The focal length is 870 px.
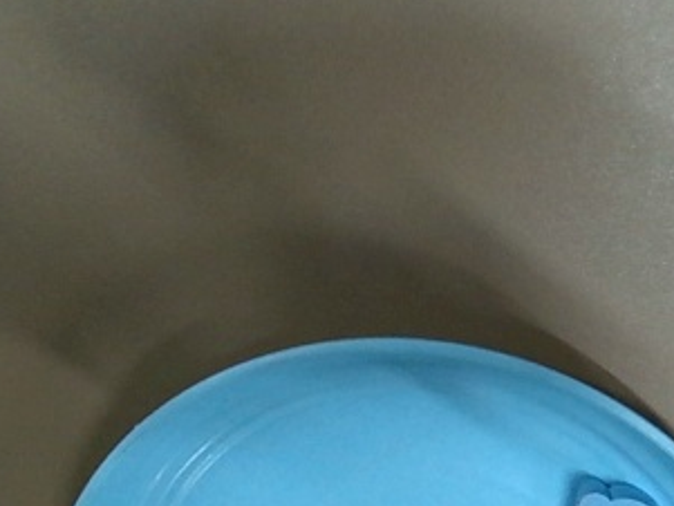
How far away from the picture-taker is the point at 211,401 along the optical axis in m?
0.216

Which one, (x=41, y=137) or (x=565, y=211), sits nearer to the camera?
(x=565, y=211)

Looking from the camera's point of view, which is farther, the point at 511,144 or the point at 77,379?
the point at 77,379

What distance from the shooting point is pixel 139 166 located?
9.00 inches

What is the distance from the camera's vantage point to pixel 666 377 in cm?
21.1

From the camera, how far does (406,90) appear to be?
21.0cm

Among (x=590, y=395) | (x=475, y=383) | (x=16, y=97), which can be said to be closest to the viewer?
(x=590, y=395)

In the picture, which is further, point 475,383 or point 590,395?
point 475,383

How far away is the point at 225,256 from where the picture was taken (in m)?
0.229

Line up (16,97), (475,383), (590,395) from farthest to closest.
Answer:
(16,97)
(475,383)
(590,395)

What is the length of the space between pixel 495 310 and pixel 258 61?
86mm

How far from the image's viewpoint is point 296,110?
0.217 m

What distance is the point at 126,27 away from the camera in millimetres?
222

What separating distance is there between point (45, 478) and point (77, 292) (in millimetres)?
58

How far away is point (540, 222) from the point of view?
0.210 metres

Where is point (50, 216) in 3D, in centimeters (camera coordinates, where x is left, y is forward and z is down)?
(7.6, 23.7, -1.0)

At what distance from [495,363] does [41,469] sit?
0.140m

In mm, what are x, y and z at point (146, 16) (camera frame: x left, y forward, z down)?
(47, 220, -59)

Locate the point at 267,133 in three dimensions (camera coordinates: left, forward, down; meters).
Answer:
(0.017, 0.220, -0.030)

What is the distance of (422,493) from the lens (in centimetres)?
22.7

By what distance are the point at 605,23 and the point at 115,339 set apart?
0.151 meters

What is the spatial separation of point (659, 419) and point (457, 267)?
0.064 m

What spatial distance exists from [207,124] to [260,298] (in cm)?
4.7
